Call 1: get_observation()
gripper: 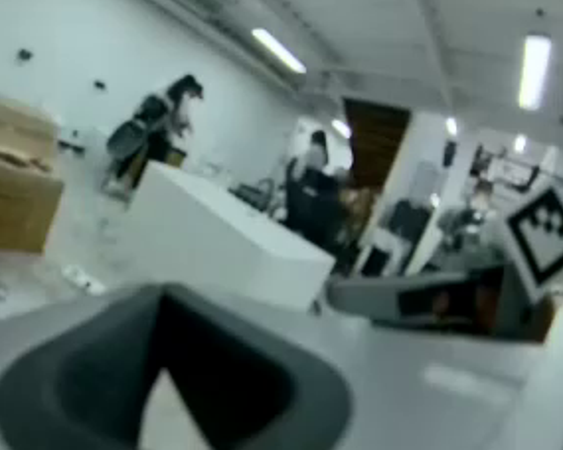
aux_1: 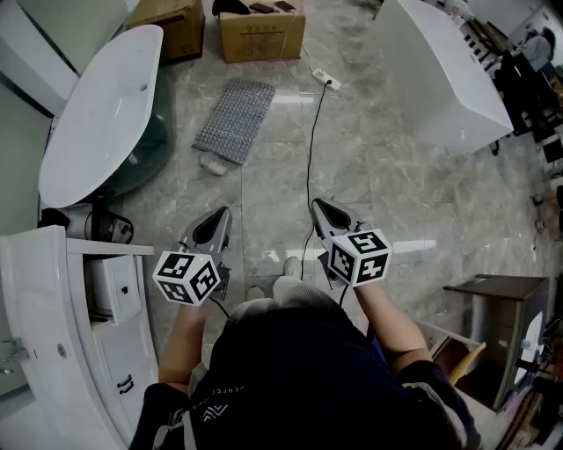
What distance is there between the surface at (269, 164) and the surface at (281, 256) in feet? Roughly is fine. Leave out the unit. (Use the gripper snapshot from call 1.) 16
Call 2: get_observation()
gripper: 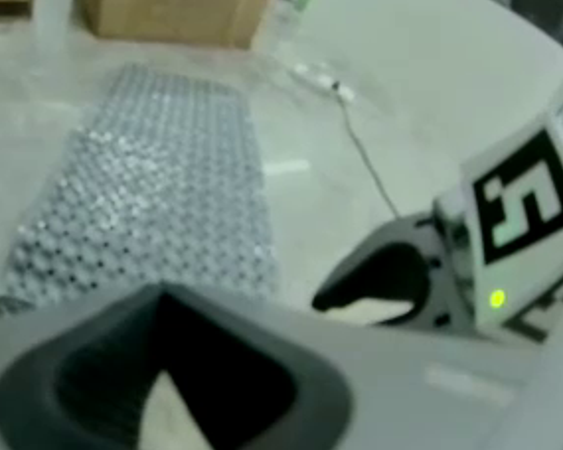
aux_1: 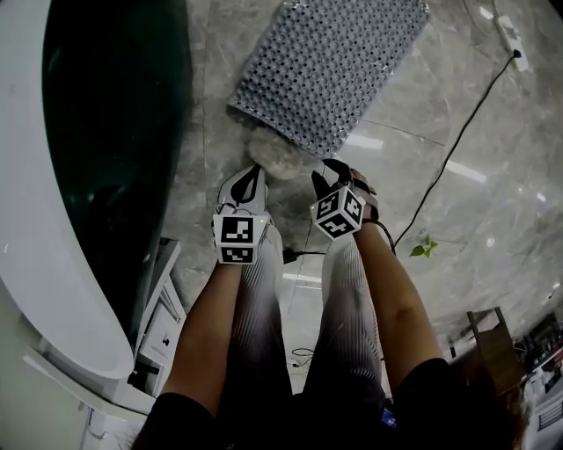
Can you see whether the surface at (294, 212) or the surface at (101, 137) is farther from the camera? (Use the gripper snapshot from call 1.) surface at (101, 137)
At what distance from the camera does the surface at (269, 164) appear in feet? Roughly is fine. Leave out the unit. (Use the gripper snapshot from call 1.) 20
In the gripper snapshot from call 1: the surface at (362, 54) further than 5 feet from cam yes
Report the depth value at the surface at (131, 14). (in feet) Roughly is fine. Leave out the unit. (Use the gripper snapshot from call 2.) 2
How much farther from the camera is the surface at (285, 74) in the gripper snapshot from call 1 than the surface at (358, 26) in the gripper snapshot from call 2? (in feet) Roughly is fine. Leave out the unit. 12
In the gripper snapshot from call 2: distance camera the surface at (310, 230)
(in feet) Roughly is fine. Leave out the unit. 2
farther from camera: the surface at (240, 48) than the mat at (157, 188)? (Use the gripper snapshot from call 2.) yes
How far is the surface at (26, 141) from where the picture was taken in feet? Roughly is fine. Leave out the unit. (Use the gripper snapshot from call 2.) 1
